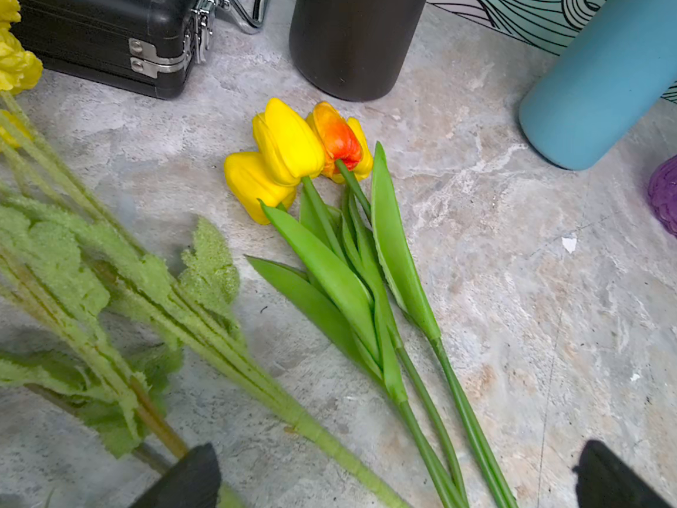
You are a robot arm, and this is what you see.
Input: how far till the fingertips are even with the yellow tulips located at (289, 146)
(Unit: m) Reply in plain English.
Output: The remaining forward travel before the fingers are even with the yellow tulips located at (289, 146) is 0.155m.
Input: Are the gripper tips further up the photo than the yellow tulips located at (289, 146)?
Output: No.
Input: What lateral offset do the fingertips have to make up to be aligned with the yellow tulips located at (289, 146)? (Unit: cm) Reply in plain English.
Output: The left-right offset of the yellow tulips located at (289, 146) with respect to the end effector is 6.0cm left.
